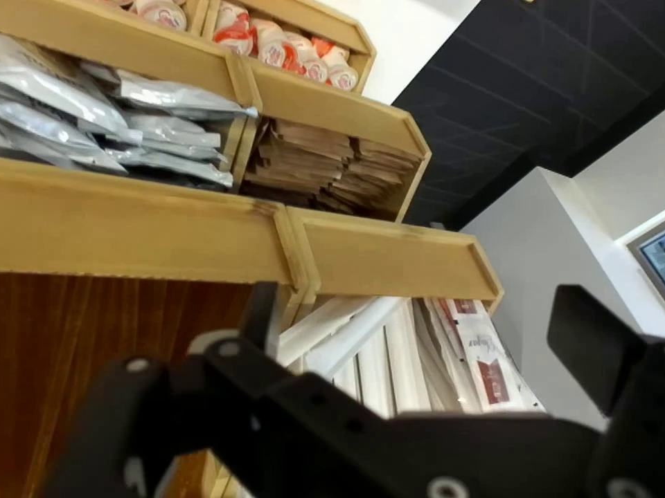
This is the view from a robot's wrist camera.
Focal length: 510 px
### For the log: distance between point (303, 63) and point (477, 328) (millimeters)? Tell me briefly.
As the crow flies, point (303, 63) to point (477, 328) is 266 mm.

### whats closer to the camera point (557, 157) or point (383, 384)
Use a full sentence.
When point (557, 157) and point (383, 384) are compared by distance to the camera, the closer is point (383, 384).

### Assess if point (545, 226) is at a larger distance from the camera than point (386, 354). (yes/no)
yes

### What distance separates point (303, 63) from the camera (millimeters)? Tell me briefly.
Along the camera's viewing axis, point (303, 63) is 436 mm out.

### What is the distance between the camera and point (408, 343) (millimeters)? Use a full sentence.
The distance between the camera and point (408, 343) comes out to 304 mm.

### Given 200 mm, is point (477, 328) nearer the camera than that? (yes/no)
no

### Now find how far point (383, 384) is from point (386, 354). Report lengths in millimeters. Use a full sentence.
Measured in 3D, the distance from point (386, 354) to point (383, 384) is 18 mm.

